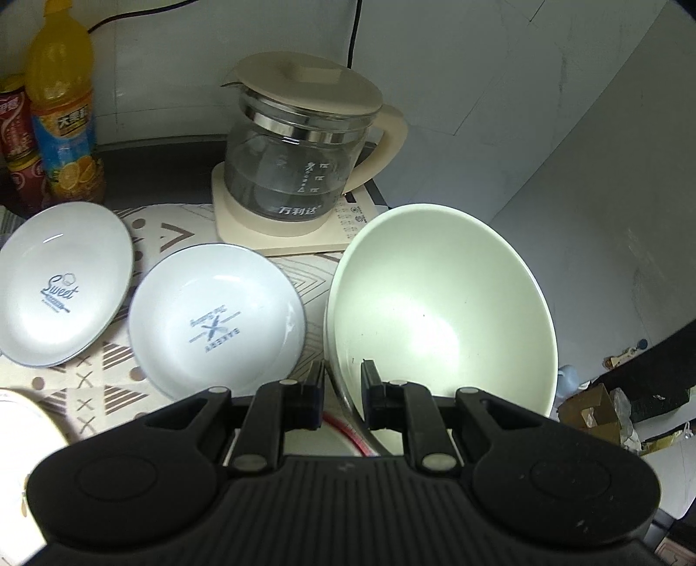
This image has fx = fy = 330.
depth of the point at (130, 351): 10.1 inches
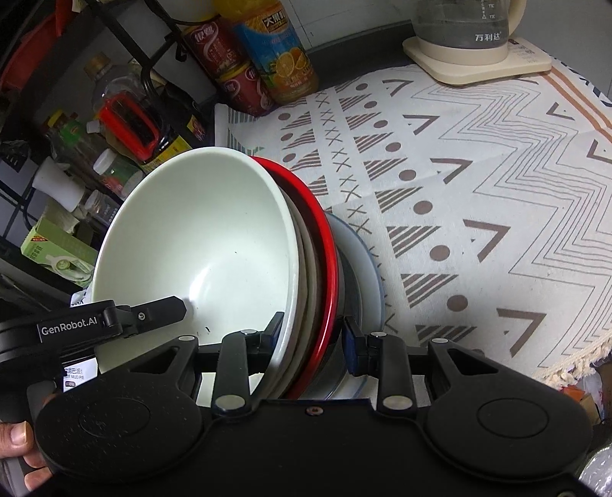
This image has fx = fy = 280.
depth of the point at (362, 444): 1.8 inches
